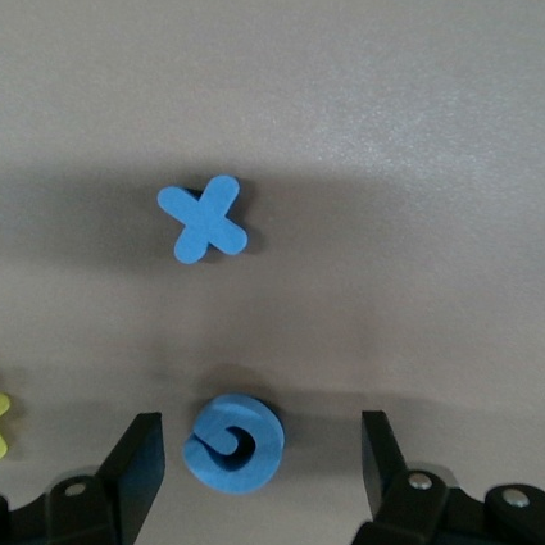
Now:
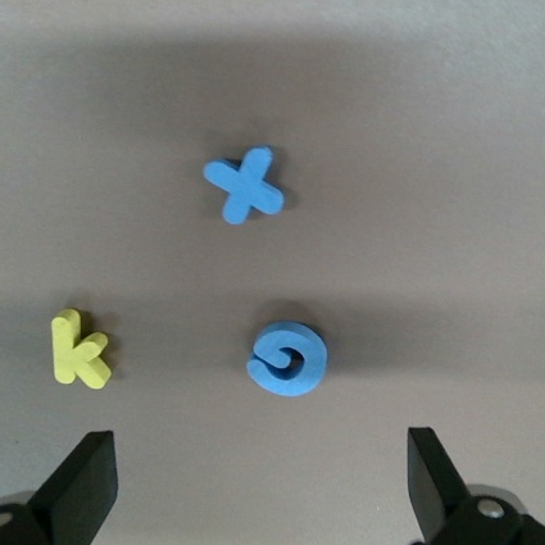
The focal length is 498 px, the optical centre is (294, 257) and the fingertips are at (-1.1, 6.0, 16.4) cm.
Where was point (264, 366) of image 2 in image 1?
[205, 450]
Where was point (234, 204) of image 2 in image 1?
[188, 239]
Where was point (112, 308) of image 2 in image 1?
[22, 362]
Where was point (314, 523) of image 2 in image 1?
out of view
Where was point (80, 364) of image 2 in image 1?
out of view
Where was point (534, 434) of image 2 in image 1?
out of view
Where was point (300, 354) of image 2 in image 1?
[251, 437]
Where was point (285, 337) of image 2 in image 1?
[234, 413]
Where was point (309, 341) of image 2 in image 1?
[264, 421]
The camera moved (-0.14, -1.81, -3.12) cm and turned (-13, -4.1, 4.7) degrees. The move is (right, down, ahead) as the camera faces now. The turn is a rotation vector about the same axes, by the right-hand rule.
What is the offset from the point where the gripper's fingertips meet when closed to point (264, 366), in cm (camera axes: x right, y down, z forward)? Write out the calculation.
In image 1: (205, 450)
Lens distortion: small
Corrected for the turn = (205, 450) rotated by (13, 4.1, -4.7) degrees = (256, 332)
Disparity in y = 332 − 366 = -34 px
Pixels from centre = 332 − 257 = 75 px
Depth = (focal length × move down − pixels from centre × move ahead) / disparity = (498 × (-1.81) − 75 × (-3.12)) / (-34) = (-901.38 − (-234)) / (-34) = -667.38 / (-34) = 19.6 cm
Right of the camera = (x − centre x) × depth / focal length = (264 − 294) × 19.6 / 498 = -1.2 cm
Down from the camera = (y − centre y) × depth / focal length = (366 − 257) × 19.6 / 498 = 4.3 cm
Offset = (right, down, depth) − fingertips = (-1.2, 4.3, 19.6) − (-1.1, 6.0, 16.4) = (-0.1, -1.7, 3.2) cm
Between the fingers? no
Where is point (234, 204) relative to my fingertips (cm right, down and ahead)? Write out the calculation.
In image 1: (188, 239)
Lens distortion: small
Corrected for the turn = (188, 239) rotated by (13, 4.1, -4.7) degrees = (216, 132)
Disparity in y = 132 − 204 = -72 px
Pixels from centre = 132 − 257 = -125 px
Depth = (focal length × move down − pixels from centre × move ahead) / disparity = (498 × (-1.81) − (-125) × (-3.12)) / (-72) = (-901.38 − 390) / (-72) = -1291.38 / (-72) = 17.9 cm
Right of the camera = (x − centre x) × depth / focal length = (234 − 294) × 17.9 / 498 = -2.2 cm
Down from the camera = (y − centre y) × depth / focal length = (204 − 257) × 17.9 / 498 = -1.9 cm
Offset = (right, down, depth) − fingertips = (-2.2, -1.9, 17.9) − (-1.1, 6.0, 16.4) = (-1.1, -7.9, 1.5) cm
Between the fingers? no
